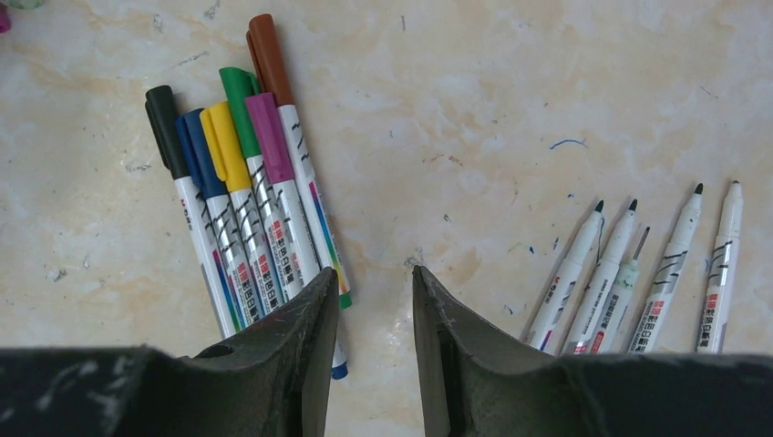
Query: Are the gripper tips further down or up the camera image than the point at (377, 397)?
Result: Up.
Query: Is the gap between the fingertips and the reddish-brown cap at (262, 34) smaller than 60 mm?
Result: Nope.
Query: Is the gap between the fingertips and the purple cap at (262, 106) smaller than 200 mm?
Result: Yep.
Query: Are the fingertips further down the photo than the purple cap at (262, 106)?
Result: Yep.
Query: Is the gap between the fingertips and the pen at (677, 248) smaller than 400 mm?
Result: Yep.
